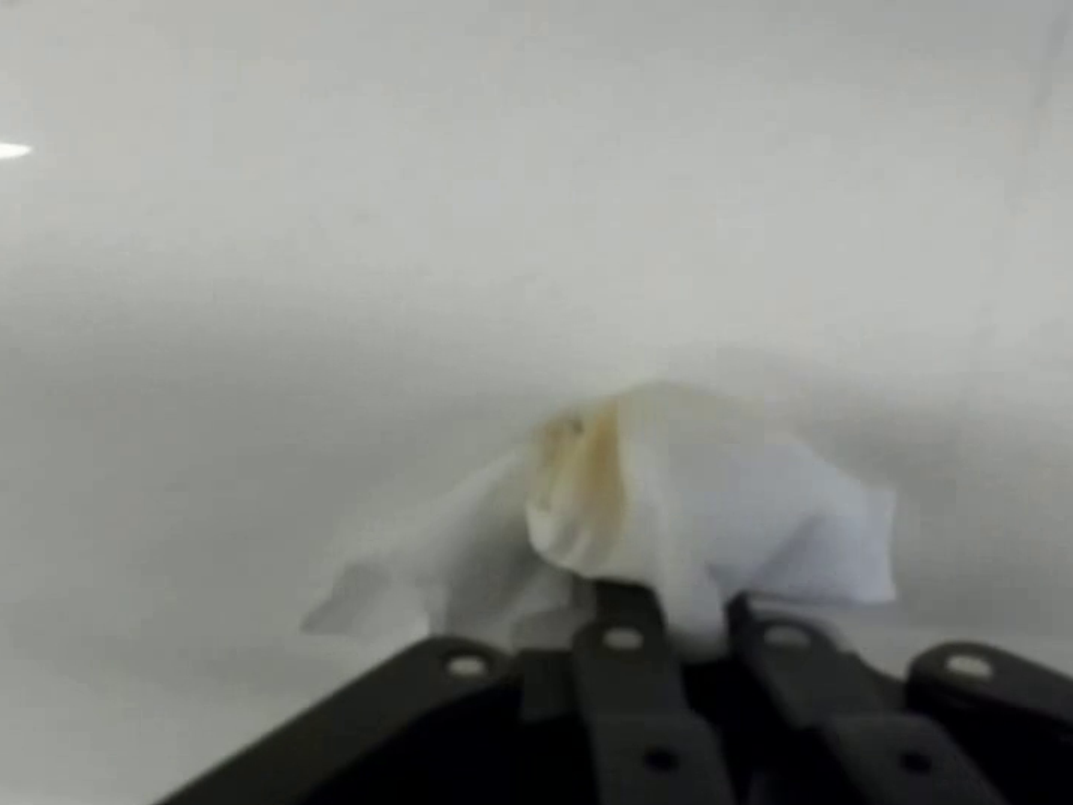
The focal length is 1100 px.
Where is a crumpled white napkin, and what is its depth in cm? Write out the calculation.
Position in the image: (759, 519)
Opposite edges: (412, 509), (893, 527)
Span in the image = sqrt((893 - 412)^2 + (527 - 509)^2) = 481 px
Actual span: about 7.0 cm
Depth = focal length * actual span / span in the image = 1100 * 7.0 / 481 = 16.0 cm
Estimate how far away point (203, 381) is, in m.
0.166
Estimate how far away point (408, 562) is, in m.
0.174
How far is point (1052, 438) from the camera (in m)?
0.161
